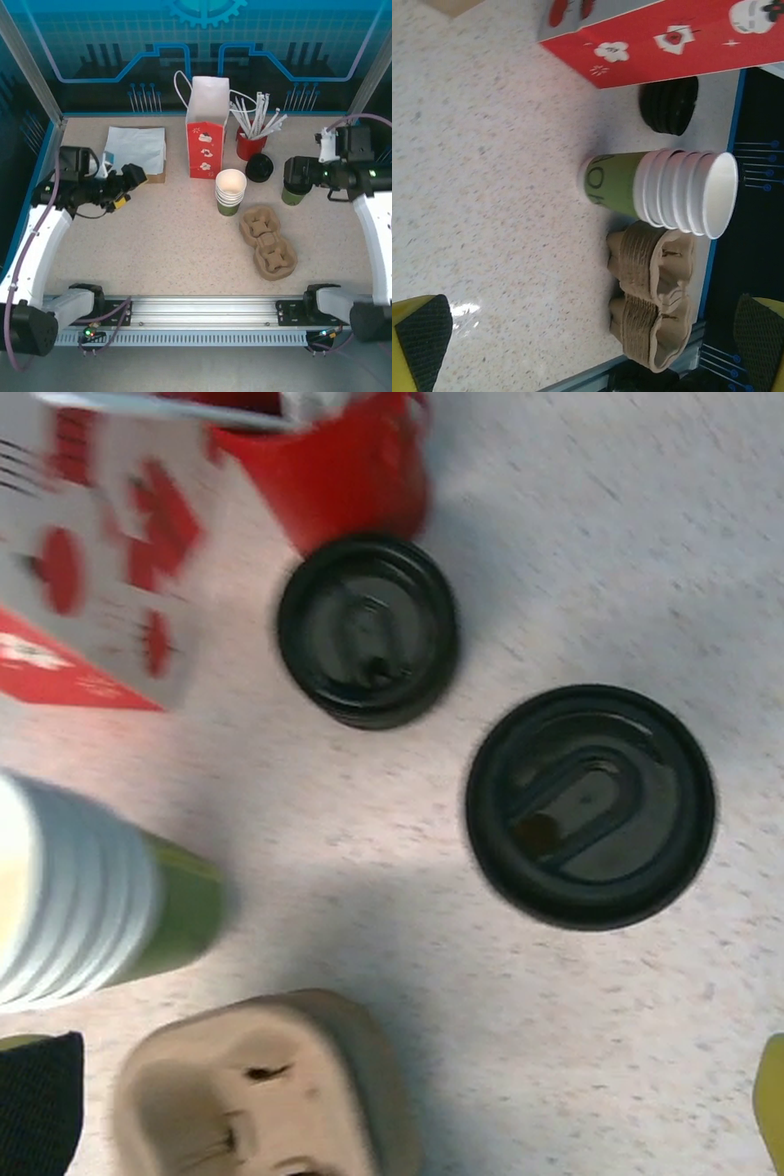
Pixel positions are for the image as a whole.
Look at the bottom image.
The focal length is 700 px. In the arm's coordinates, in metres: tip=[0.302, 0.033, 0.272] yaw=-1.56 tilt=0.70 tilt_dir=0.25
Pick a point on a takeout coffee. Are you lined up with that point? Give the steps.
Takeout coffee: at (589, 805)
Where the gripper would land if lowered straight down: (513, 992)
Gap right in the picture ≈ 0.035 m
Gap up in the picture ≈ 0.067 m
Picture right, in the arm's axes = (cos(yaw), sin(yaw)) = (cos(-1.56), sin(-1.56)) = (0.011, -1.000)
Picture up, in the arm's axes = (-sin(yaw), cos(yaw)) = (1.000, 0.011)
Move = gap right · picture right + gap up · picture up = 0.035 · (0.011, -1.000) + 0.067 · (1.000, 0.011) = (0.067, -0.034) m
Goal = tip + move = (0.302, 0.033) + (0.067, -0.034) = (0.369, -0.001) m
Length of the move = √(0.067² + (-0.034)²) = 0.075 m
Lined up (within 0.02 m)? 0.075 ≥ 0.02, so no
